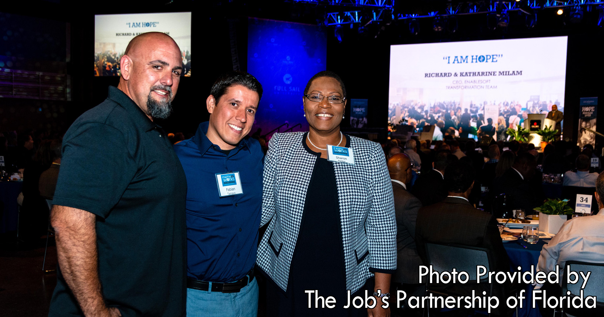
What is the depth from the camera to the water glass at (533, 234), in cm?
326.6
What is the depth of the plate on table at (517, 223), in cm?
393.9
